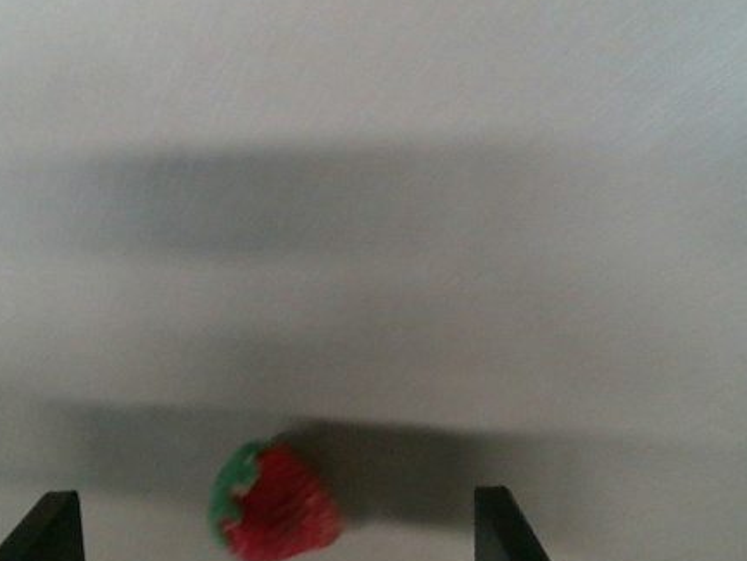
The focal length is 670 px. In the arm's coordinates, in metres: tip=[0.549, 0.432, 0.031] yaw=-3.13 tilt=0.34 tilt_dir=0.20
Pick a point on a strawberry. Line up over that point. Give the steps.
Strawberry: pixel (275, 513)
Where the gripper would land: (324, 441)
Error right in the image ~ -0.008 m
Error up in the image ~ -0.014 m
Image right, in the arm's axes = (cos(yaw), sin(yaw)) = (cos(-3.13), sin(-3.13)) = (-1.000, -0.012)
Image up, in the arm's axes = (-sin(yaw), cos(yaw)) = (0.012, -1.000)
Move = error right * image right + error up * image up = -0.008 * (-1.000, -0.012) + (-0.014) * (0.012, -1.000) = (0.008, 0.014) m
New position = tip + move = (0.549, 0.432) + (0.008, 0.014) = (0.557, 0.446) m
Length of the move = sqrt(0.008**2 + 0.014**2) = 0.016 m
Lined up already (within 0.02 m)? 0.016 < 0.02, so yes
